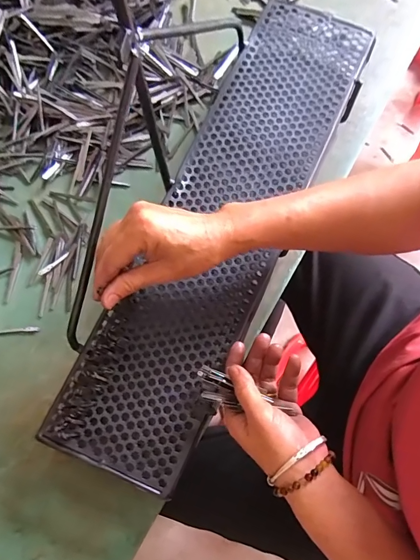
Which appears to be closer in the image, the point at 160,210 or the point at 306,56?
the point at 160,210

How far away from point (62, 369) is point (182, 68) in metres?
0.447

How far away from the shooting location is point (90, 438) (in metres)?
0.335

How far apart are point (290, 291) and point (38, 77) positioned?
0.473 meters

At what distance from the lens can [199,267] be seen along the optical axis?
0.318 meters

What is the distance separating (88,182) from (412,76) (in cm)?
135.8

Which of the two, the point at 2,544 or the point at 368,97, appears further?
the point at 368,97

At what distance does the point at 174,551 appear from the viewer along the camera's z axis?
0.852 m

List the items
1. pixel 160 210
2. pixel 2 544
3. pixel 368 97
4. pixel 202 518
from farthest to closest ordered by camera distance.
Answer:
pixel 368 97
pixel 202 518
pixel 2 544
pixel 160 210

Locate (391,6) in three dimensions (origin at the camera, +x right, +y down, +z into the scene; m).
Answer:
(0.282, -0.405, 0.642)

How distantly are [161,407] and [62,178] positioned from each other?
0.349 meters

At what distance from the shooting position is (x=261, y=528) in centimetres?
43.0

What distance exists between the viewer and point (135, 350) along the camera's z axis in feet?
1.217

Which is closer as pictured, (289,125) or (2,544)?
(2,544)

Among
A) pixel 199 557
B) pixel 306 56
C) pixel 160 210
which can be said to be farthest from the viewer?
pixel 199 557

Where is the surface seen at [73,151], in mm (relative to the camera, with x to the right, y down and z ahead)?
(-182, -161, 538)

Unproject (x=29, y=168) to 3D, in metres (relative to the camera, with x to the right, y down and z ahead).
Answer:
(-0.242, -0.139, 0.536)

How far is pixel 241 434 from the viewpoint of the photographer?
0.983 ft

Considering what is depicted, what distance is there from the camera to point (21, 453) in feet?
1.280

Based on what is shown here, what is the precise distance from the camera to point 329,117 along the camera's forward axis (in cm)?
47.2

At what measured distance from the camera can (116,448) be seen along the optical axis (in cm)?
32.9

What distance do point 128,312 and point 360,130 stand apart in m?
0.411

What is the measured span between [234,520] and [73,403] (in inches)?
11.20
